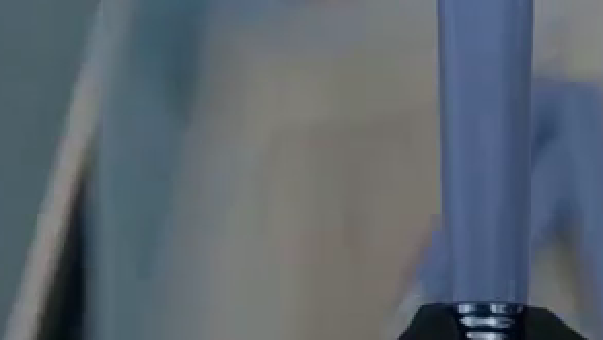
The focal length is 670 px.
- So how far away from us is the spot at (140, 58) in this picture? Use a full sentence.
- From the lens, the spot at (140, 58) is about 9.8 in away.
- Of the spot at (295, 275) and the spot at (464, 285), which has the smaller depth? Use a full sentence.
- In the depth comparison of the spot at (295, 275) and the spot at (464, 285), the closer one is the spot at (464, 285).
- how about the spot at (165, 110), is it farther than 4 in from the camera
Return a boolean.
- True
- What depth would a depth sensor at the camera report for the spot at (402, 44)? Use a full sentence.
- The spot at (402, 44) is at a depth of 9.2 in.
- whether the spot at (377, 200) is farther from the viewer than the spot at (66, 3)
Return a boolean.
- False
